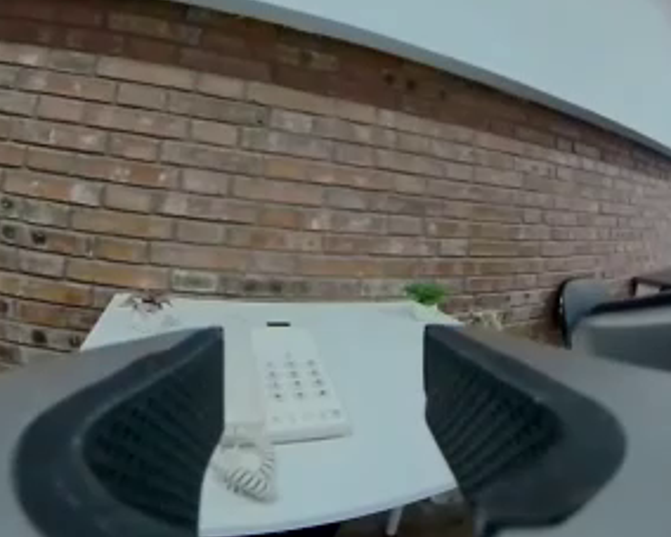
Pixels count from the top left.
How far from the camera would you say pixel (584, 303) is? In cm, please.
126.5 cm
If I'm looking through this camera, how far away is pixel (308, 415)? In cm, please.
43.3 cm
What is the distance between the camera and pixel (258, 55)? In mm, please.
732 mm
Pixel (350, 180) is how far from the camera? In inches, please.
35.1 in
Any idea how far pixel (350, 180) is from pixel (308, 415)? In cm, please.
61.1 cm
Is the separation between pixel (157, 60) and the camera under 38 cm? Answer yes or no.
no
